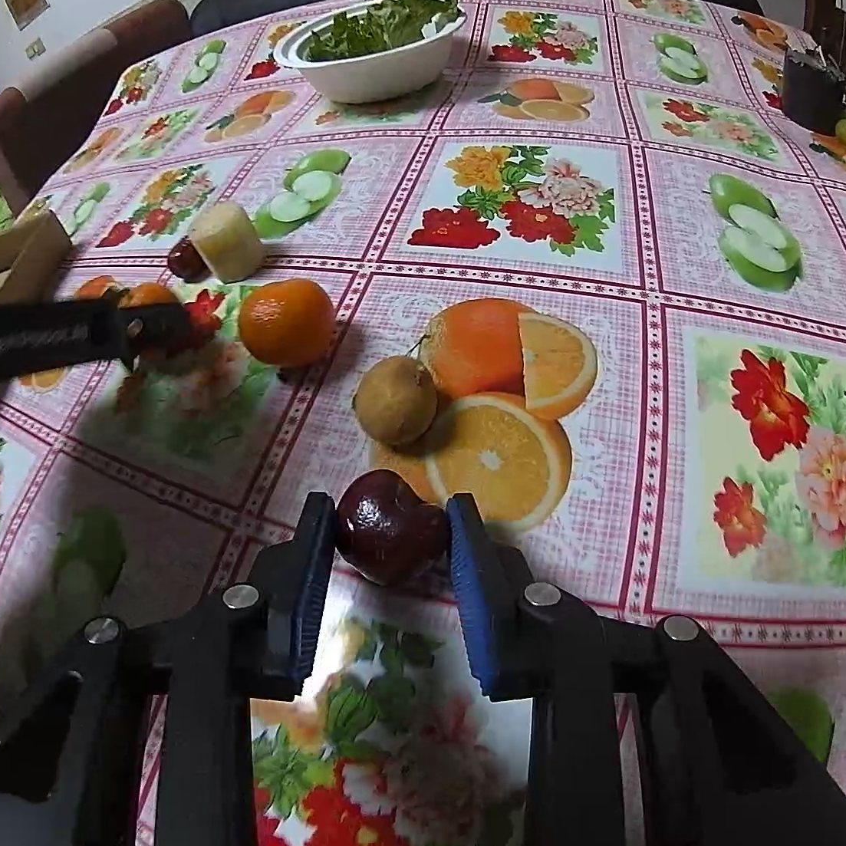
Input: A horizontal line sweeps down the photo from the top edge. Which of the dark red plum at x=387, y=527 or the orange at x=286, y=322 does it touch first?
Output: the orange
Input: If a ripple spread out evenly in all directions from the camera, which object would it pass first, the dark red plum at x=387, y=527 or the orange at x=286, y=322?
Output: the dark red plum
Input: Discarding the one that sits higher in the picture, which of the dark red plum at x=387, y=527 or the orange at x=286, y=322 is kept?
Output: the dark red plum
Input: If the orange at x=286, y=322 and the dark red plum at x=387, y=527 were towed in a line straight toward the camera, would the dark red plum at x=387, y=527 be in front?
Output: yes
